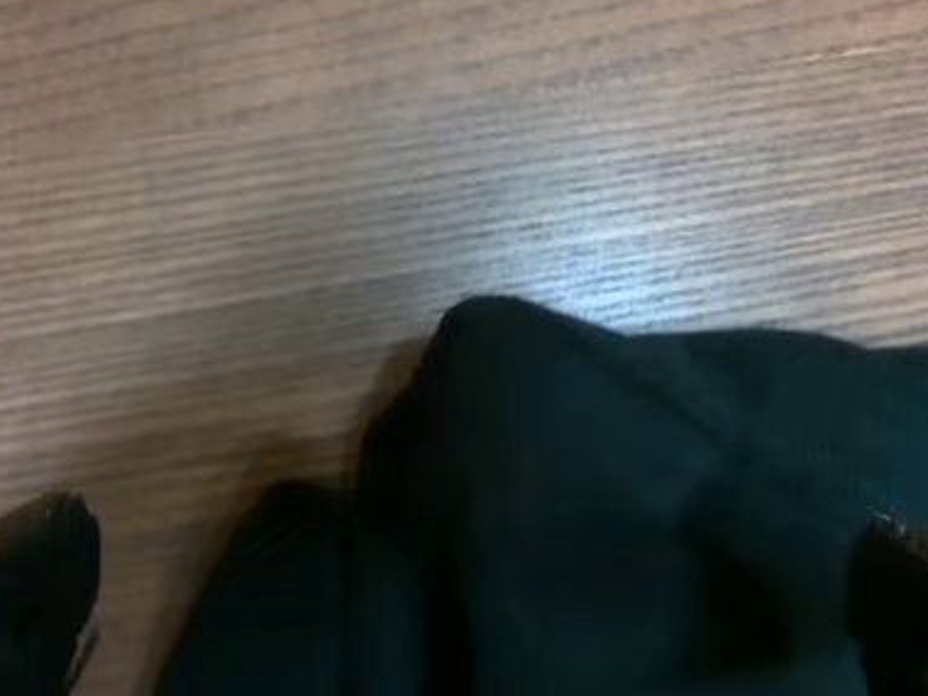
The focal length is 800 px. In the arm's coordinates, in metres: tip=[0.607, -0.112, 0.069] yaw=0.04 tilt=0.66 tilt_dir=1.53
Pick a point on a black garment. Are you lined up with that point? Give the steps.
Black garment: pixel (587, 536)
Going straight down, the gripper lands at: (455, 490)
Offset right in the picture ≈ 0.027 m
Offset up in the picture ≈ -0.009 m
Picture right, in the arm's axes = (cos(yaw), sin(yaw)) = (cos(0.04), sin(0.04)) = (0.999, 0.040)
Picture up, in the arm's axes = (-sin(yaw), cos(yaw)) = (-0.040, 0.999)
Move = offset right * picture right + offset up * picture up = 0.027 * (0.999, 0.040) + (-0.009) * (-0.040, 0.999) = (0.027, -0.008) m
New position = tip + move = (0.607, -0.112) + (0.027, -0.008) = (0.634, -0.120) m
Length of the move = sqrt(0.027^2 + (-0.008)^2) = 0.028 m
Lined up (within 0.02 m)? 0.028 >= 0.02, so no
